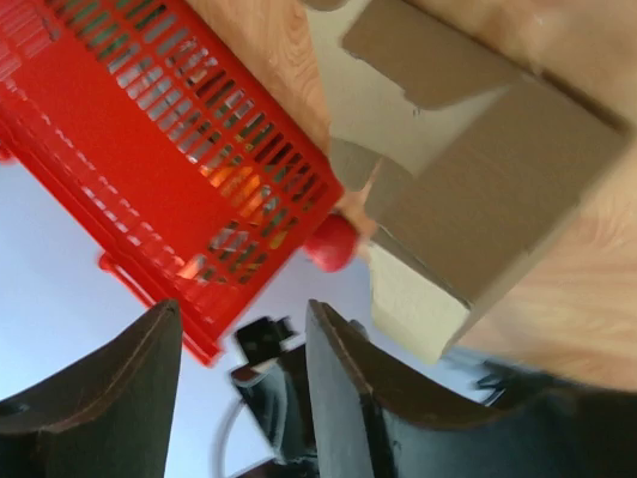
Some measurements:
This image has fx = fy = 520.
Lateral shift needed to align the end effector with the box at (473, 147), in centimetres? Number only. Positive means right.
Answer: 9.9
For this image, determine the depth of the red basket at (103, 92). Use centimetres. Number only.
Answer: 50.9
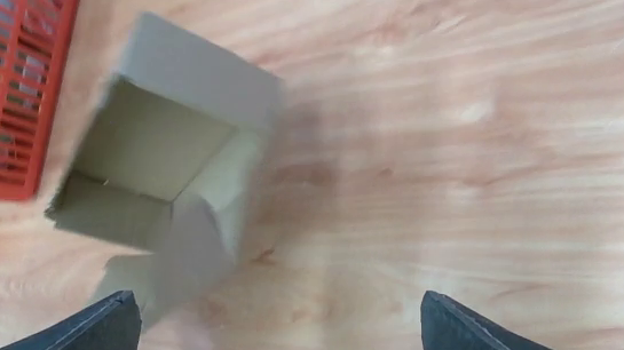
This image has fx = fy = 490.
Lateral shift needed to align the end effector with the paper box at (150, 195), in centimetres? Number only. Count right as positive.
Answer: -10.0
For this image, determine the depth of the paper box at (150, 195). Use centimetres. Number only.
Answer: 40.4
